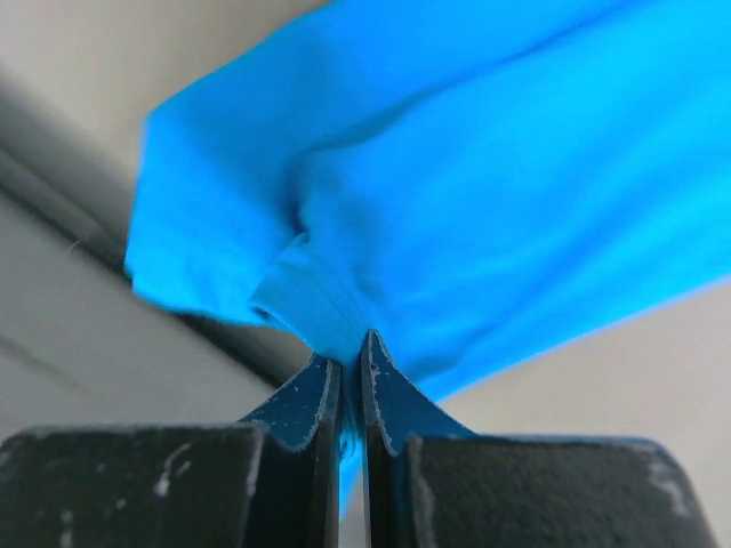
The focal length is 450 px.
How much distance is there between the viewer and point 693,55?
165 mm

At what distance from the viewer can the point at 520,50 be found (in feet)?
0.525

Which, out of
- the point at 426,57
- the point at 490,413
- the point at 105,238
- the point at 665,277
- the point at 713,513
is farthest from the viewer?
the point at 713,513

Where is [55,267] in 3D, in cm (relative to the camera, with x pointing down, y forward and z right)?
(-0.4, 18.8, -13.2)

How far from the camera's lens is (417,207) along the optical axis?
0.596 ft

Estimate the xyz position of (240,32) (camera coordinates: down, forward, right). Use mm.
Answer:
(-88, 159, -45)

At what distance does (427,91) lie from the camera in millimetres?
164

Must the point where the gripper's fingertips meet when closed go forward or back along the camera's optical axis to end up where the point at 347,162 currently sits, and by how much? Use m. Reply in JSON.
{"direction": "forward", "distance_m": 0.021}

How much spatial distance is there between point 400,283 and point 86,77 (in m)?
0.144

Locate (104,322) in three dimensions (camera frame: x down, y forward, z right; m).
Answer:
(0.020, 0.201, -0.118)

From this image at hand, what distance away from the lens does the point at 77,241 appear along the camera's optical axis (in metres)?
0.188

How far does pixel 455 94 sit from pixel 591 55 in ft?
0.168

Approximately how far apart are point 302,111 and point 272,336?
11.0 centimetres

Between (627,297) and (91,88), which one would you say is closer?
(91,88)

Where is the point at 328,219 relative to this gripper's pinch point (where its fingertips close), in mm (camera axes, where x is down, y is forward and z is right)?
(-43, 27, -11)

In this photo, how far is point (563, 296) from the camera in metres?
0.212

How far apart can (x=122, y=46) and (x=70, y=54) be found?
0.019m

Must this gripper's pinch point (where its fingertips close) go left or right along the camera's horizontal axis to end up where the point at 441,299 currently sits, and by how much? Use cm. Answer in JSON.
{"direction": "right", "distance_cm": 3.8}

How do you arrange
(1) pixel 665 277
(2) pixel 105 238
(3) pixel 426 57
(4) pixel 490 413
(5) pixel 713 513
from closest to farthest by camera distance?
(3) pixel 426 57 → (2) pixel 105 238 → (1) pixel 665 277 → (4) pixel 490 413 → (5) pixel 713 513

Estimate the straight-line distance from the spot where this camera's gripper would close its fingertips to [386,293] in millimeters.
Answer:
50

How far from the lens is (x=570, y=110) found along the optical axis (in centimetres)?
17.1

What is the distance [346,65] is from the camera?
6.22 inches

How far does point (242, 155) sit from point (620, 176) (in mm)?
154

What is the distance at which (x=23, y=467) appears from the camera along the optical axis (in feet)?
0.105

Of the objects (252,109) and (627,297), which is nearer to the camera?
(252,109)

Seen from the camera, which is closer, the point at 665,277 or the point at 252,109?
the point at 252,109

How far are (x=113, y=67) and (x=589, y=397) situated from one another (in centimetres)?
27.5
